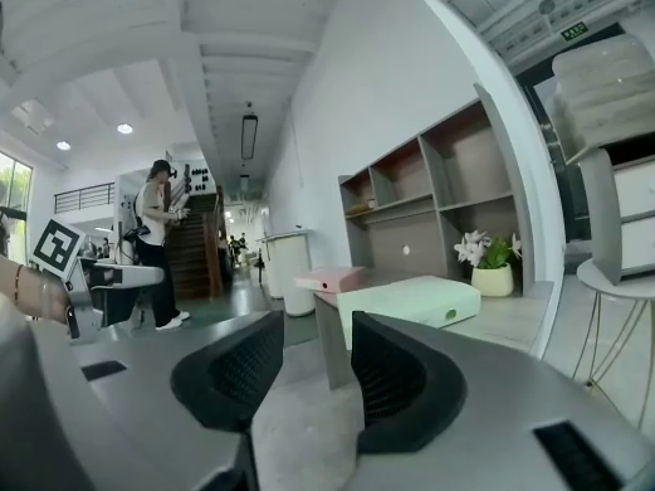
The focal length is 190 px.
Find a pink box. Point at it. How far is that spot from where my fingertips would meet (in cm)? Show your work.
Where the fingertips would meet: pixel (305, 310), depth ≈ 10.7 cm
Pink box: pixel (331, 280), depth ≈ 78.7 cm
Forward = object depth − fingertip depth = 78.7 − 10.7 = 68.0 cm
Right of the fingertips ≈ 6.7 cm
Down from the fingertips ≈ 19.8 cm
Distance = √(forward² + right² + down²) = √(68.0² + 6.7² + 19.8²) = 71.1 cm
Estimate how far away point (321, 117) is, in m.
1.584
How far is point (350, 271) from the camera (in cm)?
88.3
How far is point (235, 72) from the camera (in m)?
1.711
